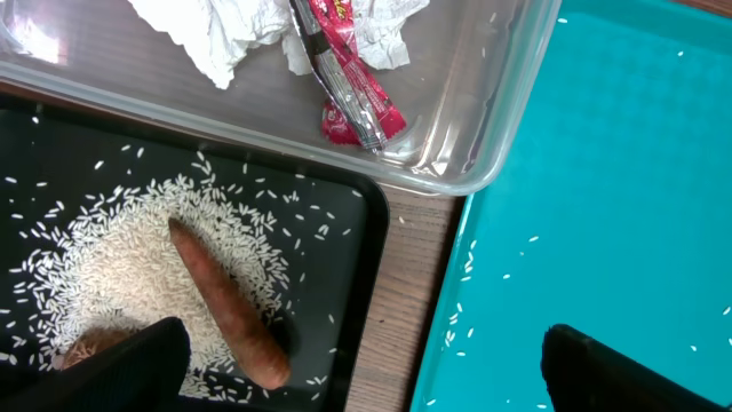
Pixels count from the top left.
* **horizontal and vertical gripper correction for the red-and-white wrapper (centimeters; count left and down as positive):** (1.0, -3.7)
* **required lateral move for the black tray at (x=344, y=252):** left
* **end effector to the orange-brown stick axial (centimeters):** 10.9
* **gripper centering move for the crumpled napkin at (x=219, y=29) (centimeters; use signs: + is left and down):** (8.0, -7.1)
* **the orange-brown stick left/right of gripper:** left
* **gripper advance to level with the black tray (centimeters):** 14.4
* **the crumpled napkin ahead of fingertips along the approach axis (centimeters):** 15.0
* **forward distance from the jaw tips along the gripper's pointing direction to the red-and-white wrapper (centimeters):** 13.8
